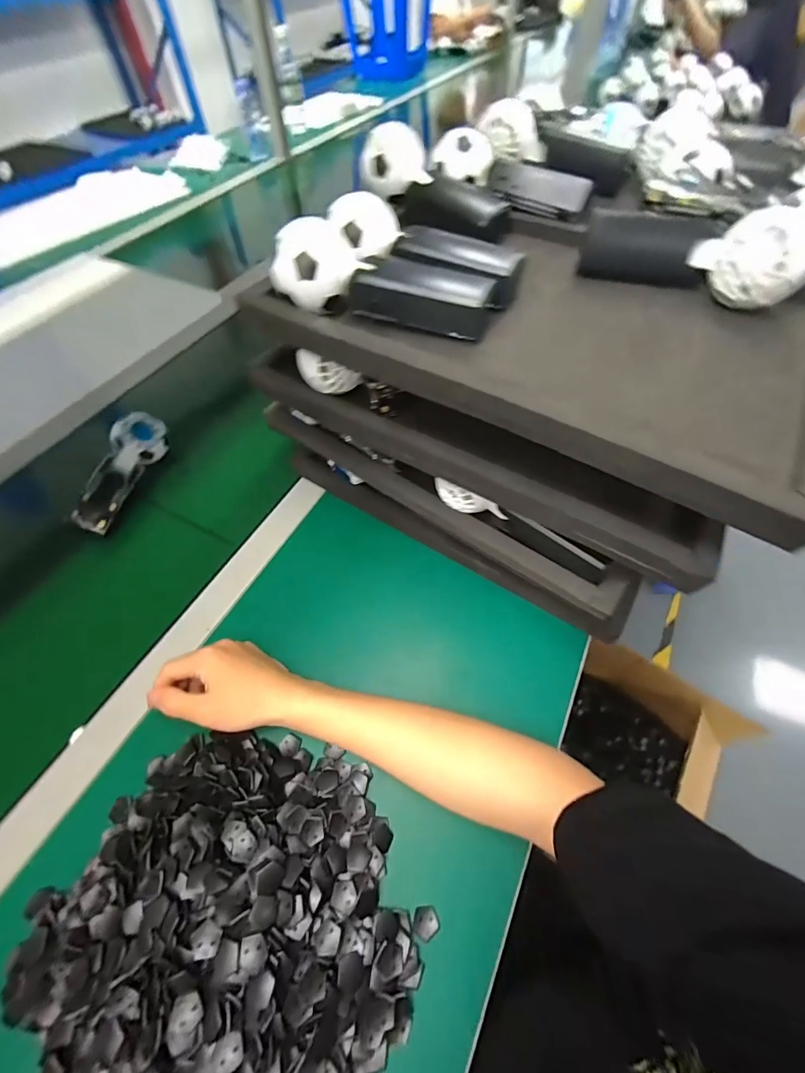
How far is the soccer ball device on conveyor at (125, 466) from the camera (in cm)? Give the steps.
Edge pixels: (156, 417), (75, 525)
Real size ≈ 16.8 cm
Size in the image = √((156 − 75)² + (525 − 417)²) = 135 px
Focal length ≈ 410 px
Distance from the camera = focal length × real size ÷ size in the image = 410 × 16.8 ÷ 135 = 51.0 cm
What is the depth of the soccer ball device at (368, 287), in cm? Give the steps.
Edge pixels: (273, 253), (491, 299)
Real size ≈ 17.2 cm
Size in the image = √((491 − 273)² + (299 − 253)²) = 223 px
Distance from the camera = focal length × real size ÷ size in the image = 410 × 17.2 ÷ 223 = 31.6 cm
